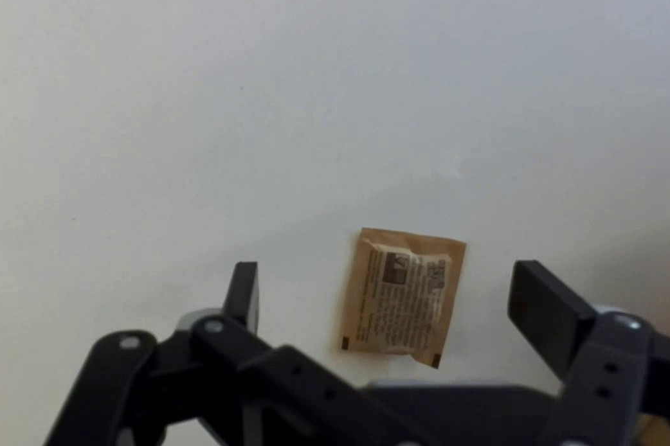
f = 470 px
1. need width of the brown sachet
In cm, please.
around 5.2 cm
2. Depth to the brown sachet, please. In cm, please.
around 22.6 cm
